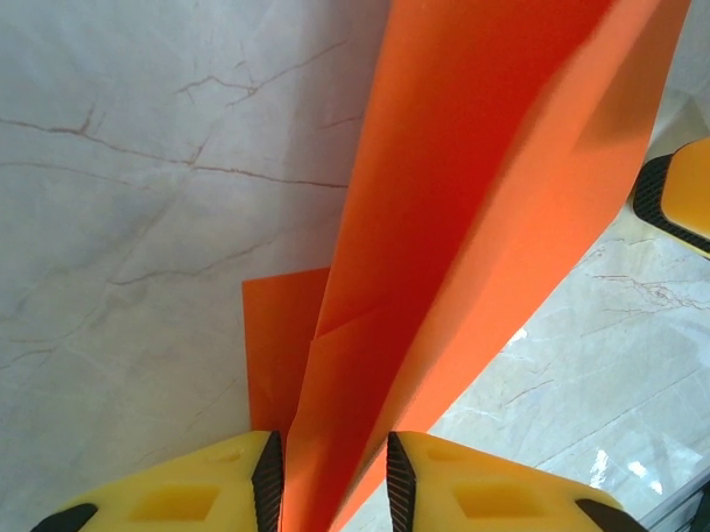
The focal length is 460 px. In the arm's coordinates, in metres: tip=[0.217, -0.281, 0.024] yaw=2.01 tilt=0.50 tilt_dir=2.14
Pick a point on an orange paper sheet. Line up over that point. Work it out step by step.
Orange paper sheet: at (512, 113)
Going straight down, the gripper lands at: (320, 436)
Gap right in the picture ≈ 0.040 m
Gap up in the picture ≈ 0.065 m
Picture right, in the arm's axes = (cos(yaw), sin(yaw)) = (cos(2.01), sin(2.01)) = (-0.425, 0.905)
Picture up, in the arm's axes = (-sin(yaw), cos(yaw)) = (-0.905, -0.425)
Move = gap right · picture right + gap up · picture up = 0.040 · (-0.425, 0.905) + 0.065 · (-0.905, -0.425) = (-0.076, 0.009) m
Goal = tip + move = (0.217, -0.281) + (-0.076, 0.009) = (0.141, -0.272) m
Length of the move = √((-0.076)² + 0.009²) = 0.077 m
Lined up before moving (within 0.02 m)? 0.077 ≥ 0.02, so no
